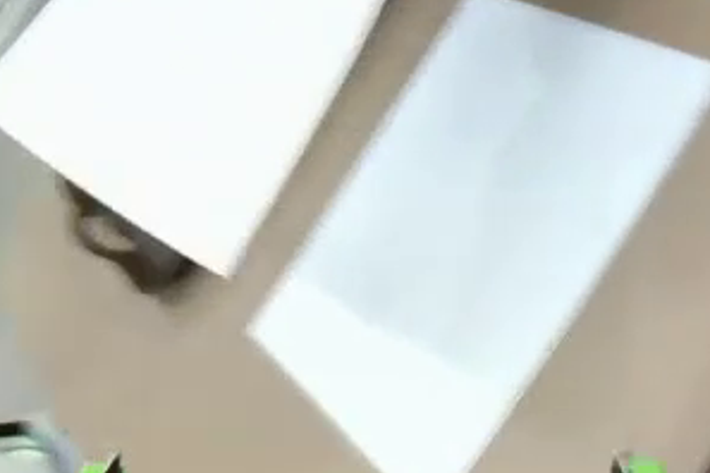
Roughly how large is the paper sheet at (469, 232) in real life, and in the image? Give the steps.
Actual size ≈ 29.6 cm
Opposite edges: (342, 429), (603, 29)
Size in the image = √((603 − 342)² + (429 − 29)²) = 478 px
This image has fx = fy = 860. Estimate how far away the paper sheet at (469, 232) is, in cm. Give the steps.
Depth = focal length × actual size ÷ size in the image = 860 × 29.6 ÷ 478 = 53.3 cm
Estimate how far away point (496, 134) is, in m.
0.537
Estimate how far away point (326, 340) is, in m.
0.555
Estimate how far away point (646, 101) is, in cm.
47.4
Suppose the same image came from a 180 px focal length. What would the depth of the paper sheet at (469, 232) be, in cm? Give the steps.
Depth = focal length × actual size ÷ size in the image = 180 × 29.6 ÷ 478 = 11.1 cm
